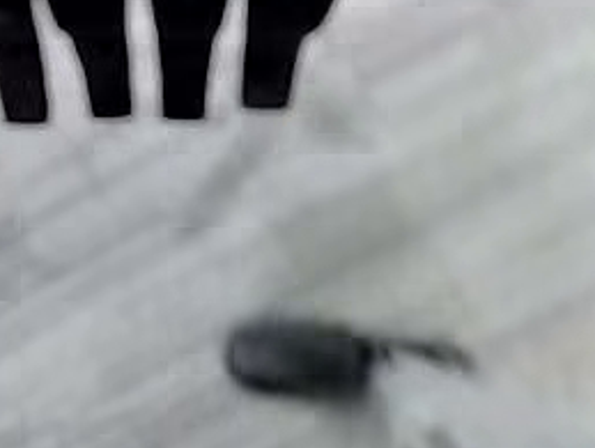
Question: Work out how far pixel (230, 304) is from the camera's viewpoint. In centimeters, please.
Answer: 62.1 cm.

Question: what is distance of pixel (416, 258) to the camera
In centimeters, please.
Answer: 62.4 cm.

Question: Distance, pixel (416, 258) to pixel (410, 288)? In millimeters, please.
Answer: 26 mm.

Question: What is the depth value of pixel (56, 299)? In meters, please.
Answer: 0.612 m.

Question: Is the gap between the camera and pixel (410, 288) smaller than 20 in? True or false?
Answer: False.

